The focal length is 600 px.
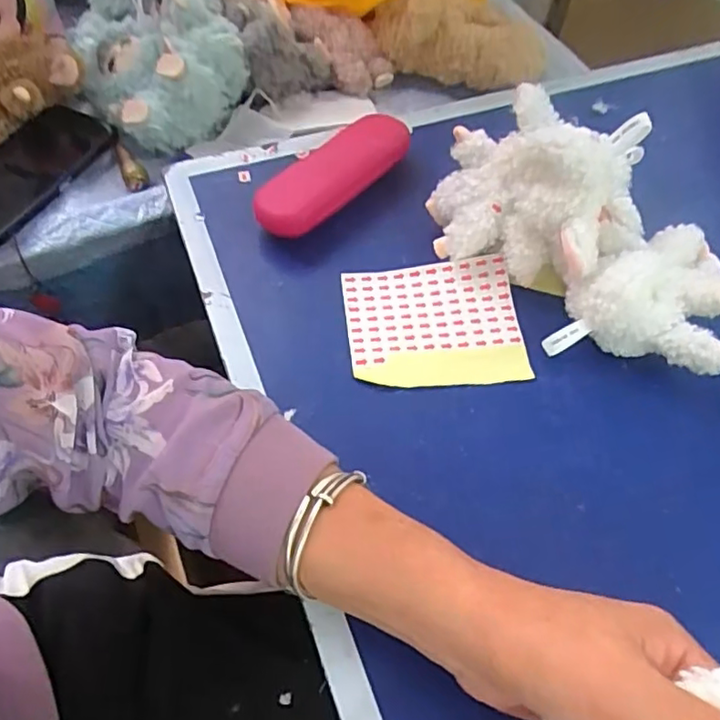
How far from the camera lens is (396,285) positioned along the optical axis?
444 millimetres

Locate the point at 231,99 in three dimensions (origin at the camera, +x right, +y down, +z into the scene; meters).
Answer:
(-0.119, -0.240, 0.553)

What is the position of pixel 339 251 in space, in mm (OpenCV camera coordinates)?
(-16, -83, 457)

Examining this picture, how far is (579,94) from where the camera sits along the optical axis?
1.901ft

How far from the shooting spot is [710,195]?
516mm

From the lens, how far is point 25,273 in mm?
487

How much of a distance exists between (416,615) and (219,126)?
0.476 m

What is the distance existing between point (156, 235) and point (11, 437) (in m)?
0.294

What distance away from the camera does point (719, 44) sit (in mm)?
619

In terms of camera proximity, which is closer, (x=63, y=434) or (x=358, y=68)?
(x=63, y=434)

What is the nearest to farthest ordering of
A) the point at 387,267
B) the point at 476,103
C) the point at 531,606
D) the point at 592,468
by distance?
1. the point at 531,606
2. the point at 592,468
3. the point at 387,267
4. the point at 476,103

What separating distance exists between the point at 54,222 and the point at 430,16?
1.287 ft

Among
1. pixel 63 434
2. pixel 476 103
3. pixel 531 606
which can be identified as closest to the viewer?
pixel 531 606

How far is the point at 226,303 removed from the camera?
0.428 meters

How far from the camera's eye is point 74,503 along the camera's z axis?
12.87 inches

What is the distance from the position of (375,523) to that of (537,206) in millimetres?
246

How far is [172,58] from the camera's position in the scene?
0.502 m

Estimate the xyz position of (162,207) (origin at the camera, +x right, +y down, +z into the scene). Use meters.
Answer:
(-0.168, -0.130, 0.508)

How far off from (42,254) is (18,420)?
0.267 metres

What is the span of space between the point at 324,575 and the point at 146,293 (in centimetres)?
38.8

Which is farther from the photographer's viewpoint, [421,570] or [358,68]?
[358,68]

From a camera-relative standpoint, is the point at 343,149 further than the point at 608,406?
Yes

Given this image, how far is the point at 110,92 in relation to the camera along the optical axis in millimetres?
532
